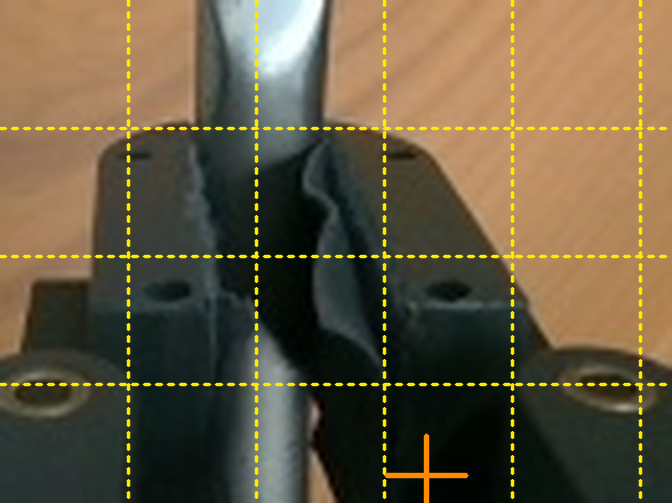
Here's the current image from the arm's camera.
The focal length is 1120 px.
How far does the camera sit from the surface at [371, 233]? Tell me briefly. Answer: 9.3 cm.
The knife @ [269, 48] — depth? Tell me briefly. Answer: It's roughly 10.0 cm from the lens.
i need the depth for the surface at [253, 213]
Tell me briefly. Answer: The surface at [253, 213] sits about 10.4 cm away.
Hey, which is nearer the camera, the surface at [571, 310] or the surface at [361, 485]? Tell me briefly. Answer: The surface at [361, 485] is nearer.
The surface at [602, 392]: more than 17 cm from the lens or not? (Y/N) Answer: N
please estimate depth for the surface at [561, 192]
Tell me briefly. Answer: Approximately 23.6 cm.
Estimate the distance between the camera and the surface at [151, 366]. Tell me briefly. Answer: I'd say 8.3 cm.
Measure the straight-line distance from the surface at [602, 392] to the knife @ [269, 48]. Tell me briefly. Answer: About 4.1 cm apart.
